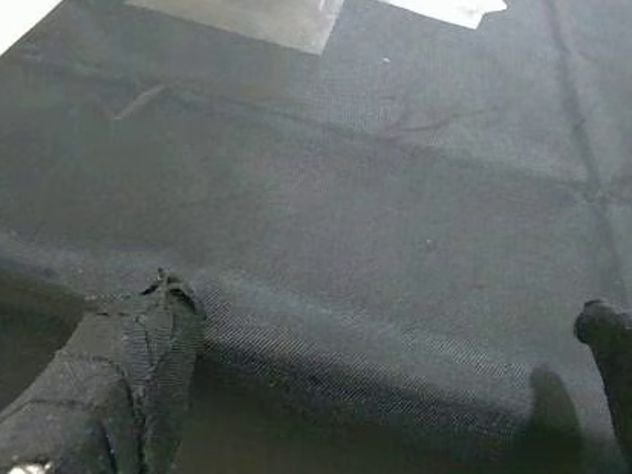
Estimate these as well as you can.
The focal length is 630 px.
Q: distance from camera to the point at (475, 196)? Use a full sentence.
A: The point at (475, 196) is at a depth of 17.2 cm.
Q: distance from camera to the point at (398, 442)? Use a full sentence.
A: The point at (398, 442) is at a depth of 13.1 cm.
Q: distance from camera to the point at (378, 32)? Use a full sentence.
A: The point at (378, 32) is at a depth of 22.3 cm.
Q: distance from camera to the point at (534, 78)? Use a full sentence.
A: The point at (534, 78) is at a depth of 22.3 cm.
Q: distance from camera to the point at (28, 298)? Use a full sentence.
A: The point at (28, 298) is at a depth of 13.0 cm.
